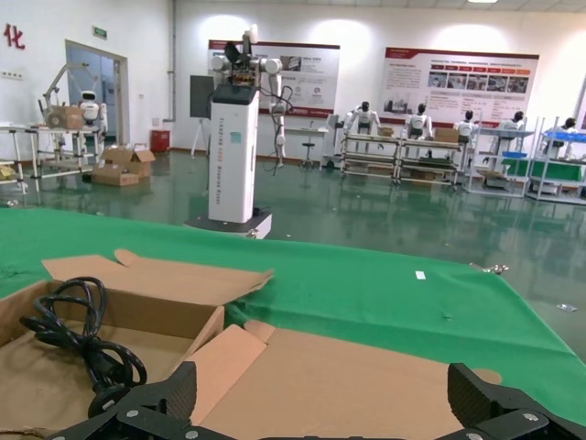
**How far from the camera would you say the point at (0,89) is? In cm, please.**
Roughly 432.7cm from the viewpoint.

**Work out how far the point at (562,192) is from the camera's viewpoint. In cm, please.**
Maybe 554.9cm.

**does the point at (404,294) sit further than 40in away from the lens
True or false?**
False

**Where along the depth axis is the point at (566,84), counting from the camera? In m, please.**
Estimated at 5.999m.

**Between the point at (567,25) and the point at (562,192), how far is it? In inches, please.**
109.7in

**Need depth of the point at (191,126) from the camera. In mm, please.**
Depth: 7157mm.

